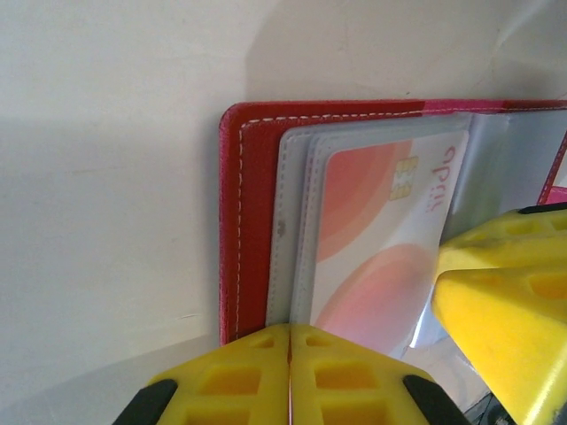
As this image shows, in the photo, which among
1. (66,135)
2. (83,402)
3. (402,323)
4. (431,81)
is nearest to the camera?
(66,135)

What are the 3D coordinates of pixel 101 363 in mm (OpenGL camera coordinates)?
(-39, -32, -74)

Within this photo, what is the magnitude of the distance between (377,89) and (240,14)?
4.0 cm

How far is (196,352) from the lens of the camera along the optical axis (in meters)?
0.087

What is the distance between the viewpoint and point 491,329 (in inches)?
3.69

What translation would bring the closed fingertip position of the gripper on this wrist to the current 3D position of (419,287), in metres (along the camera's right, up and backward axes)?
(0.046, 0.008, -0.029)

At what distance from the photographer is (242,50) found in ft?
0.211

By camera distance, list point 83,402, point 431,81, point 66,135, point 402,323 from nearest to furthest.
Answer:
1. point 66,135
2. point 83,402
3. point 431,81
4. point 402,323

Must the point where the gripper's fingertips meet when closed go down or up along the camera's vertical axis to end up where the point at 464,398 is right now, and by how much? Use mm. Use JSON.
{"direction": "down", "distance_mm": 102}

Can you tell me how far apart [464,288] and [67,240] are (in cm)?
9.9

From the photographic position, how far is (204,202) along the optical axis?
0.237 ft

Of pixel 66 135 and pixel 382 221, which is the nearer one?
pixel 66 135

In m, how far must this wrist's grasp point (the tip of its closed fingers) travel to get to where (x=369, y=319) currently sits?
0.031

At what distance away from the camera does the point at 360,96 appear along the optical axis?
8.4cm

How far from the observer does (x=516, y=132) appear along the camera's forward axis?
12.0cm

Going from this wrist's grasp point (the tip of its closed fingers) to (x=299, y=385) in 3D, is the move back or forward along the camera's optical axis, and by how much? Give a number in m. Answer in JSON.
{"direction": "back", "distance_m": 0.032}

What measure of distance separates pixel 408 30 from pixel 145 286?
86mm

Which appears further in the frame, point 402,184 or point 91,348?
point 402,184

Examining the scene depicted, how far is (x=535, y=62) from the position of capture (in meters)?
0.123

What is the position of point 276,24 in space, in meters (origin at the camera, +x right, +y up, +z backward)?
(-0.001, 0.036, -0.066)

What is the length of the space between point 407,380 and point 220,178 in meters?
0.051

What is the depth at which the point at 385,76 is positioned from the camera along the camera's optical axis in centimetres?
8.6

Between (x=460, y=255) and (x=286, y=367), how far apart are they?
76 mm

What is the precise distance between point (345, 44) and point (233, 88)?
0.029 meters

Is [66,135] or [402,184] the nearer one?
[66,135]

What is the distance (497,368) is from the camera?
0.094 m

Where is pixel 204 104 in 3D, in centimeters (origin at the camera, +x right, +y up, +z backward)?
(-1.5, 2.0, -6.4)
